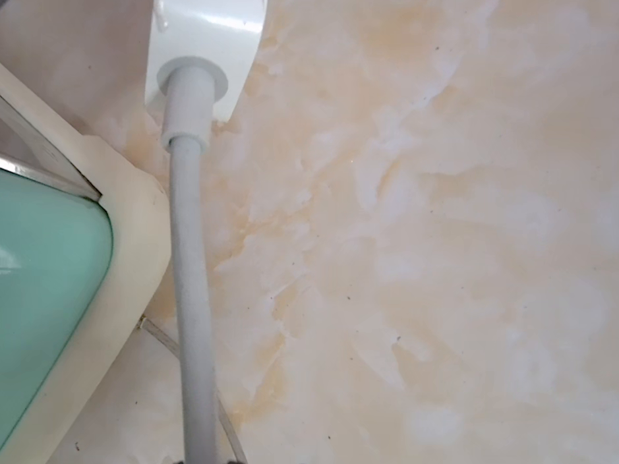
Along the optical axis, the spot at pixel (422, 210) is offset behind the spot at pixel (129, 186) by 3 cm.
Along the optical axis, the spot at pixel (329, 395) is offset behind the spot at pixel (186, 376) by 8 cm.
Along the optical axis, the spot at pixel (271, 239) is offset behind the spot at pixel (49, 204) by 7 cm.
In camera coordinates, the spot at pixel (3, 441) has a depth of 13 cm.
